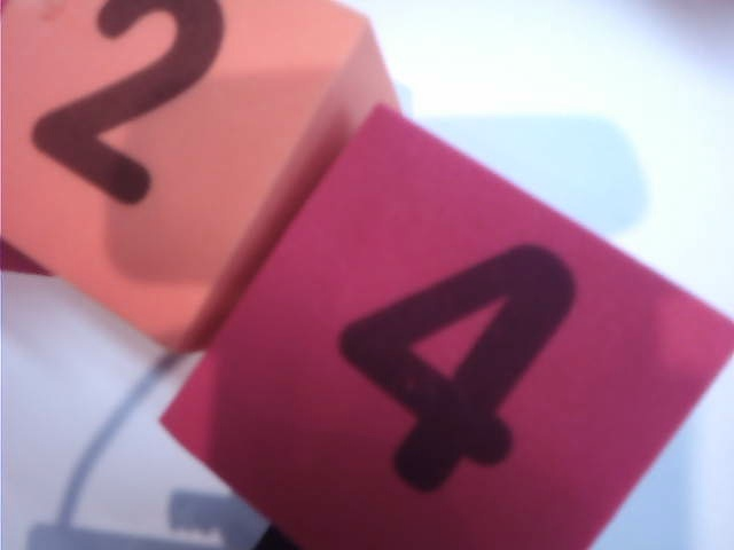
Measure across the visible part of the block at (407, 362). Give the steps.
Physical span ≈ 5.0 cm
Edges: (263, 266), (620, 503)
Span in pixels = sqrt((620 - 263)^2 + (503 - 266)^2) = 429 px
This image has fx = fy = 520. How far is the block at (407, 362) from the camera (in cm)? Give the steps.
Depth = focal length * physical span / span in pixels = 520 * 5.0 / 429 = 6.1 cm
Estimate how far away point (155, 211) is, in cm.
7.0
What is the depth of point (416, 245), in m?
0.064
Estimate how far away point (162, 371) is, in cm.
12.3
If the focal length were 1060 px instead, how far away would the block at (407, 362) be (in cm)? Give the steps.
Depth = focal length * physical span / span in pixels = 1060 * 5.0 / 429 = 12.4 cm
